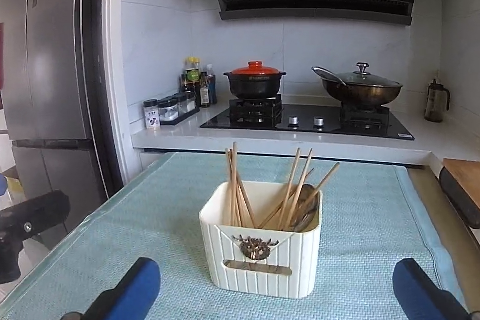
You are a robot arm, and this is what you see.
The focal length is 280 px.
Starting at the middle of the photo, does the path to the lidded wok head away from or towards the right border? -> towards
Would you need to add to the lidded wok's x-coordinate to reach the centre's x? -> no
